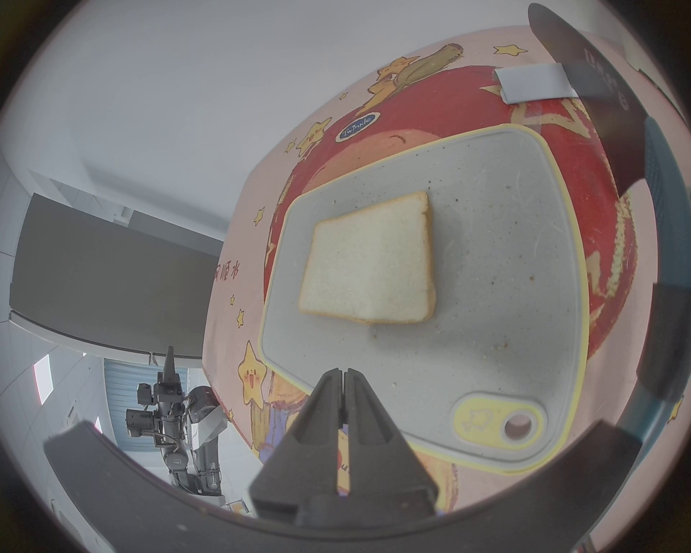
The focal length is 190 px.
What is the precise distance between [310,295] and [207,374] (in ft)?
1.359

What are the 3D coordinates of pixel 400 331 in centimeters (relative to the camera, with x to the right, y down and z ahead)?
(3.2, 3.2, 10.2)

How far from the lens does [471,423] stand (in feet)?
0.210

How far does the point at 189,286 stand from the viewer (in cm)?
65.2

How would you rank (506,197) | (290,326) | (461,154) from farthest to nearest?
1. (290,326)
2. (461,154)
3. (506,197)

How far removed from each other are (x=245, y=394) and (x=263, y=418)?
0.181 ft

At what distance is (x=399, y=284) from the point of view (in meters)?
0.098

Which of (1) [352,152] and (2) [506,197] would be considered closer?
(2) [506,197]

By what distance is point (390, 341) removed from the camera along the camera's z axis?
104 millimetres

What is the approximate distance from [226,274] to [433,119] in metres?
0.441

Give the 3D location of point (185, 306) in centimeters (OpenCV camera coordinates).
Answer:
(-66.9, 12.9, 63.2)

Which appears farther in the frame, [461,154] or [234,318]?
[234,318]

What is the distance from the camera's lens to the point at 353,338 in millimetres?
121

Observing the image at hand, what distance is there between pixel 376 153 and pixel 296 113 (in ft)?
1.021

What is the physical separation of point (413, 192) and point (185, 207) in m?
1.083

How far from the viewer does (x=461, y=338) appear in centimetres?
8.0

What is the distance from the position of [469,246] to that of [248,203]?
45.8cm

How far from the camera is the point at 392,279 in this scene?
4.00 inches

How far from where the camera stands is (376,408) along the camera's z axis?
63mm

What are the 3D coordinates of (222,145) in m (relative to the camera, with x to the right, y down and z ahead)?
(-0.338, -0.361, 0.394)

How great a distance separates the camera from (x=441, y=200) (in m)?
0.103

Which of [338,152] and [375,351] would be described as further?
[338,152]

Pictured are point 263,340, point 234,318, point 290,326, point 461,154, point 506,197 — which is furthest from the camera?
point 234,318
